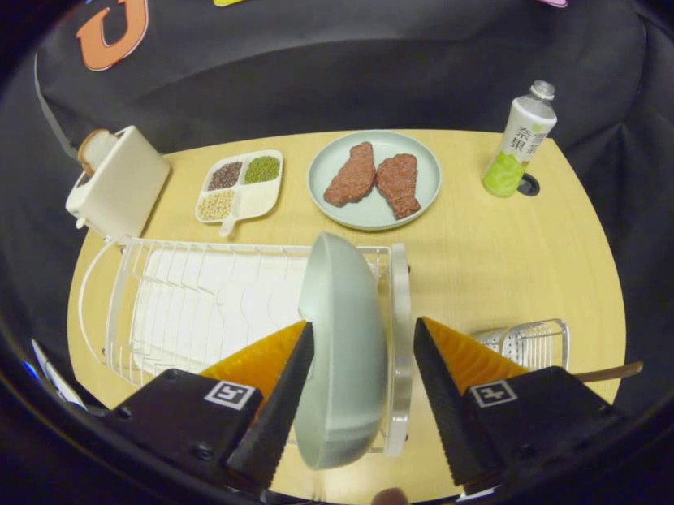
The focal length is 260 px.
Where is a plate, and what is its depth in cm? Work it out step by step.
Pixel: (367, 216)
Endpoints: (307, 180), (440, 180)
Size in the image = 440 - 307 = 133 px
Real size ≈ 21.8 cm
Depth = focal length * real size / size in the image = 260 * 21.8 / 133 = 42.6 cm
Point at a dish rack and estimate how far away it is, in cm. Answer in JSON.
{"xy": [205, 297], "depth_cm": 31.6}
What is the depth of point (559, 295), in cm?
28.6
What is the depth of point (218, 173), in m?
0.469
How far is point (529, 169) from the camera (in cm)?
43.8
